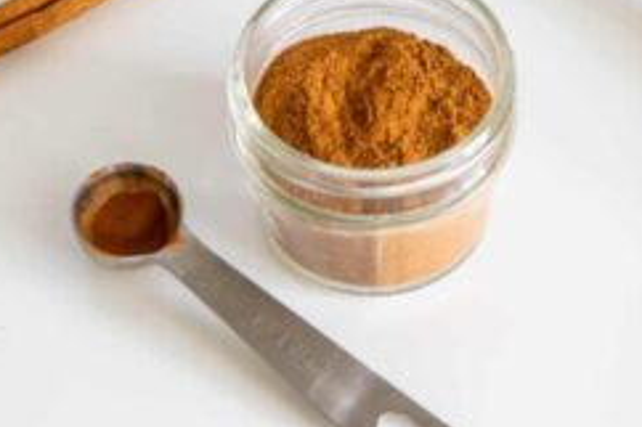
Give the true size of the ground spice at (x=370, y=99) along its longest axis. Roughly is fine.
2 inches
